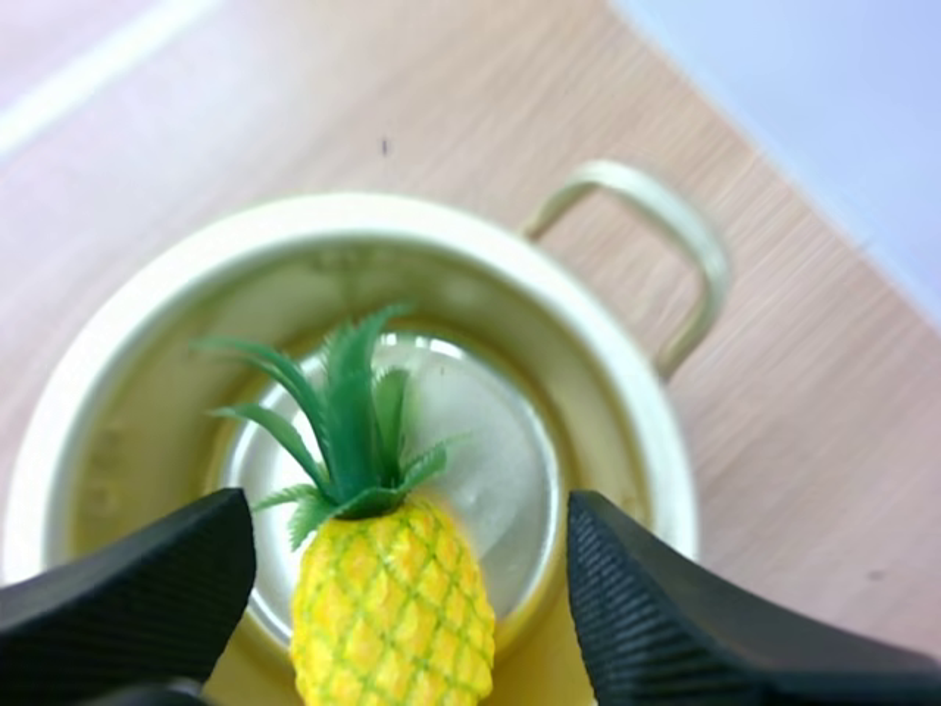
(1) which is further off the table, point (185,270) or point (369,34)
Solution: point (185,270)
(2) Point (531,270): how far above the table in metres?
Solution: 0.075
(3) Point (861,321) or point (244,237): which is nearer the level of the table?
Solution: point (861,321)
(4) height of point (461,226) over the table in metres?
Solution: 0.074
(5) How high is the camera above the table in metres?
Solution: 0.219
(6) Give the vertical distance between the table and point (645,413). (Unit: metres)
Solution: 0.075
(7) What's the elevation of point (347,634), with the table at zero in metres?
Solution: 0.072
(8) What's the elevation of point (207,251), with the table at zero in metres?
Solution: 0.074
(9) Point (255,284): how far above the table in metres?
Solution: 0.064
